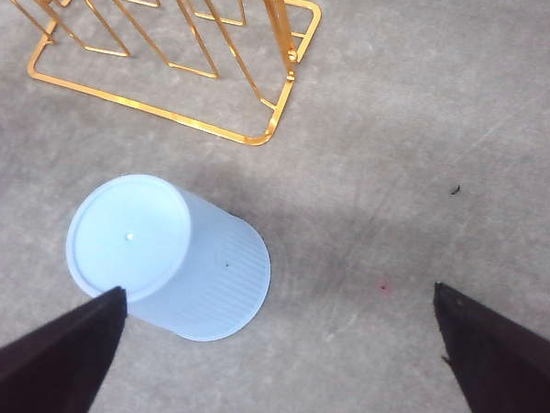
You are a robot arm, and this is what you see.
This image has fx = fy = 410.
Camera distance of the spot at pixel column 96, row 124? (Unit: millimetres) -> approximately 330 millimetres
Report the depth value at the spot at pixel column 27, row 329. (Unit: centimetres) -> approximately 28.7 centimetres
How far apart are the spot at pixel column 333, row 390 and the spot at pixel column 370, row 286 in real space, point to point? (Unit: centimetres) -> approximately 6.4 centimetres
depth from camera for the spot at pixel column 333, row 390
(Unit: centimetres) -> approximately 24.4 centimetres
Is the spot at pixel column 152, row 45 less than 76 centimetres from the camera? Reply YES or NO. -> YES
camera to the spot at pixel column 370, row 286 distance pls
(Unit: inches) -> approximately 10.1 inches
